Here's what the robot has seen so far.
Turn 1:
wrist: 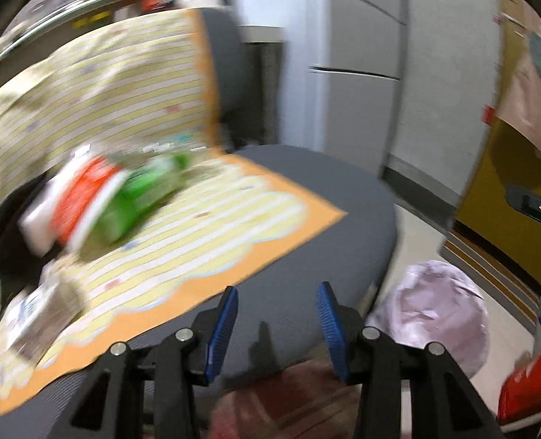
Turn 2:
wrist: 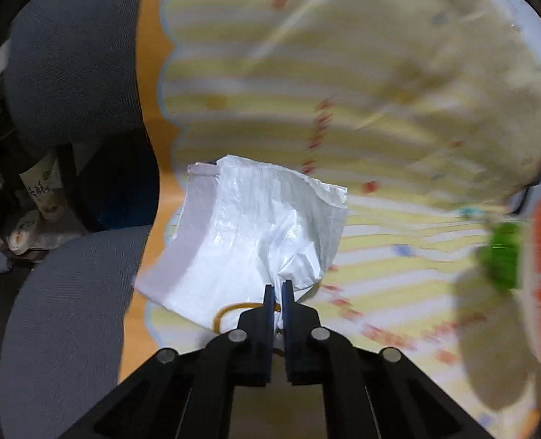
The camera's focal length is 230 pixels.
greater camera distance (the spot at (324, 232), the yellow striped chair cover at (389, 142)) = the yellow striped chair cover at (389, 142)
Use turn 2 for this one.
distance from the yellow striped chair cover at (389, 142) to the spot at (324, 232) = 5.2 in
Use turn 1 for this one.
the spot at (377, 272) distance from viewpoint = 8.5 in
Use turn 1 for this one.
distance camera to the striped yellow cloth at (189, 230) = 10.5 in
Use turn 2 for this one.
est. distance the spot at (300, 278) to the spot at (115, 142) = 8.0 in
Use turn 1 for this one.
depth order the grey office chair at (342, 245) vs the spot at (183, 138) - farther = the spot at (183, 138)
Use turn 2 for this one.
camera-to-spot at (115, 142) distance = 6.8 in
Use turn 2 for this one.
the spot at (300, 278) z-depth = 5.5 in
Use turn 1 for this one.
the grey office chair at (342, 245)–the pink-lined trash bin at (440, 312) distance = 17.5 in
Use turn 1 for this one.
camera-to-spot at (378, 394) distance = 1.7 in
